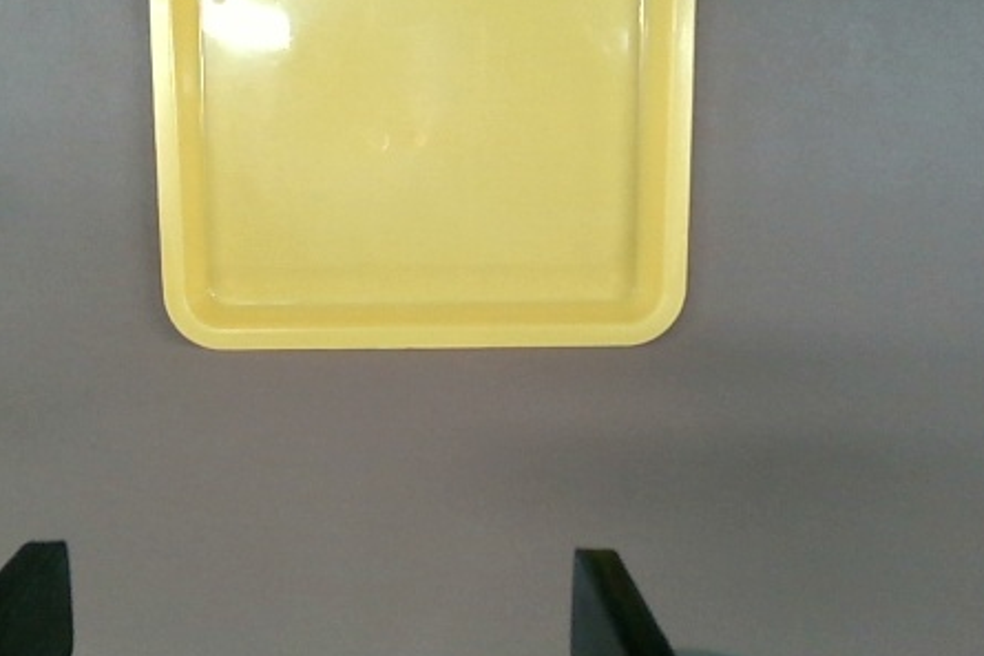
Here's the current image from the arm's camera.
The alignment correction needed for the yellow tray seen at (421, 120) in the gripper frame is 4 cm to the right and 10 cm up.
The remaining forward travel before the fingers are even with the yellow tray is 41 cm.
